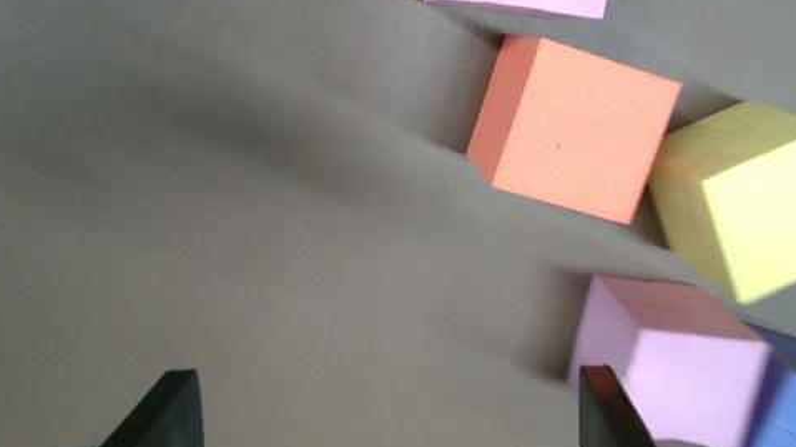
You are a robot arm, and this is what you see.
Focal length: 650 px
**Question:** If an object sitting exactly at the photo's centre swapped places with the deeper pink block @ (687, 359), which way would that object move, left or right?
**Answer:** right

**Question:** A curtain is lowered over the photo from its top edge. Which of the yellow block @ (753, 188) or the deeper pink block @ (687, 359) gets covered first?
**Answer:** the yellow block

**Question:** Would a rule saying the gripper must be to the left of the yellow block @ (753, 188), in the camera's view, be satisfied?
**Answer:** yes

**Question:** Going by the picture, should the yellow block @ (753, 188) be shifted left or right to make it more off-centre?
**Answer:** right

